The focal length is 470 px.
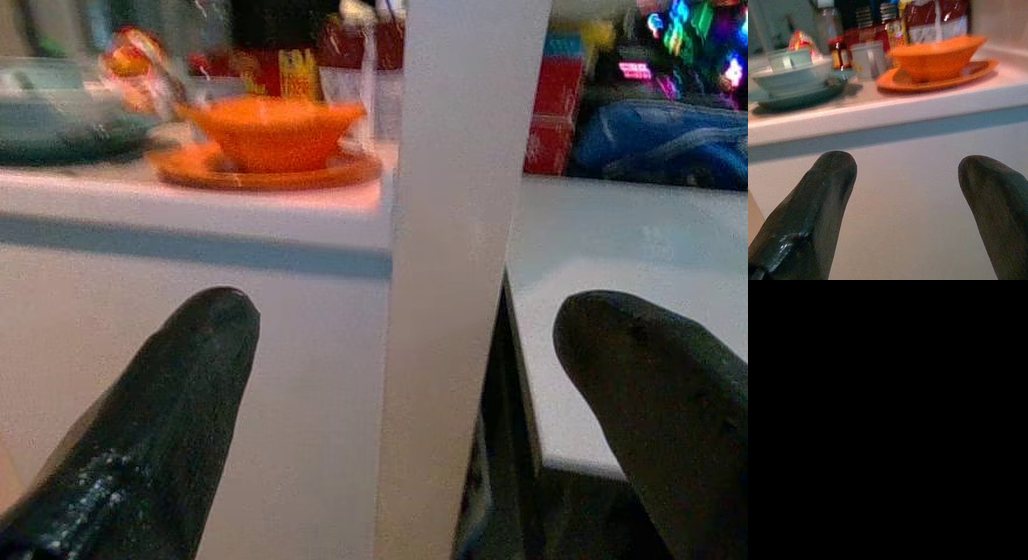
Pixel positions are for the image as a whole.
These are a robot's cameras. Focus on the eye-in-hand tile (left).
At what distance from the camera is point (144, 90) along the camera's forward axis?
0.729 m

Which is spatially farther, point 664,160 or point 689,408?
point 664,160

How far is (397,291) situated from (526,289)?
11.5 centimetres

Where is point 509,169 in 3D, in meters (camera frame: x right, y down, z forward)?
(0.098, -0.075, 0.337)

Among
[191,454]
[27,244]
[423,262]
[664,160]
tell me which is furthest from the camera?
[664,160]

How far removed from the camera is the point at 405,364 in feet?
1.434

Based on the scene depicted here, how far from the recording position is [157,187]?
0.413m

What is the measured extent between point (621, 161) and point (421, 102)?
694 mm

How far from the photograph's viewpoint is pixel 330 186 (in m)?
0.434

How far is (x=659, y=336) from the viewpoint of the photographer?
2.91 inches

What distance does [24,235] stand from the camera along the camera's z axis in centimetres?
47.2

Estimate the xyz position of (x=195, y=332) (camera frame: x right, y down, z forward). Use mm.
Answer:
(-29, 9, 77)

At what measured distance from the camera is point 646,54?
34.11 inches

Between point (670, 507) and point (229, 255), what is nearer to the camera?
point (670, 507)

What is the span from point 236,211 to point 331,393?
20.5 centimetres

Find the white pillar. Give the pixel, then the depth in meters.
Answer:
(462, 175), 0.347 meters

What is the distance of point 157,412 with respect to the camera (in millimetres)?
60

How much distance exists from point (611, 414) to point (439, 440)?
1.349 feet
